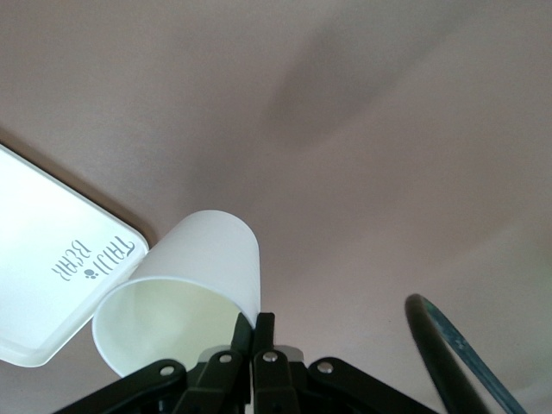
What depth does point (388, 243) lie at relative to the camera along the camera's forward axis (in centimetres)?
37.4

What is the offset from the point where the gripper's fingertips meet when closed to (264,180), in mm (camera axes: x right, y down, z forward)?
(-2, -87, 163)

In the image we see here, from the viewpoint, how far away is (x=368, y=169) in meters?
0.323

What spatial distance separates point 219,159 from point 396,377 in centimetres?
44.1

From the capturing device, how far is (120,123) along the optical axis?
0.960 ft

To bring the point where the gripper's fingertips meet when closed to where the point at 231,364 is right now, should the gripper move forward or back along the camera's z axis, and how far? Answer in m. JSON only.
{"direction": "back", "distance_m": 0.051}

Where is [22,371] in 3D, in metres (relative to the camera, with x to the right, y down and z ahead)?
(-0.376, 0.240, 0.488)

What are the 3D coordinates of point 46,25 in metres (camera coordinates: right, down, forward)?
(-0.176, -0.139, 0.251)

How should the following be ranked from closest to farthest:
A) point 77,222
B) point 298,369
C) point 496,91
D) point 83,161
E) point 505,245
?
point 298,369, point 496,91, point 83,161, point 77,222, point 505,245

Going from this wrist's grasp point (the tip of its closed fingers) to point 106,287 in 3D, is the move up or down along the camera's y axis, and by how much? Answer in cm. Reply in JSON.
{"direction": "down", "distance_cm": 3.4}

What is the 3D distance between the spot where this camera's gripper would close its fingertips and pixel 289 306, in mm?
271

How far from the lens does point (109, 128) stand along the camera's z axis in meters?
0.295

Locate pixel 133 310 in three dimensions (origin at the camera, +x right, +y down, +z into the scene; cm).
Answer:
(-7.4, 5.3, 17.0)

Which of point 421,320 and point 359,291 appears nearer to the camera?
point 421,320

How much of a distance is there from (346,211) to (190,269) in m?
0.235

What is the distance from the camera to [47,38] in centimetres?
25.5

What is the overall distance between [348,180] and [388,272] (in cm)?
13.8

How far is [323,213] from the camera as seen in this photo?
35.0 centimetres

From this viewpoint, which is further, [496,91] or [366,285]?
[366,285]

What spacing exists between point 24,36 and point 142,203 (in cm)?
16.3

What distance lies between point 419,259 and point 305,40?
0.269m

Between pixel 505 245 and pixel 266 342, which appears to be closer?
pixel 266 342

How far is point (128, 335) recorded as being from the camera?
0.540 ft

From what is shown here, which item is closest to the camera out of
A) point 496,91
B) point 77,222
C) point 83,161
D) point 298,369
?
point 298,369

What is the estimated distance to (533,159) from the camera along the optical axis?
322mm

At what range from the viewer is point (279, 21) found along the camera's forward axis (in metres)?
0.253

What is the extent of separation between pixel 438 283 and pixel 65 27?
0.455 meters
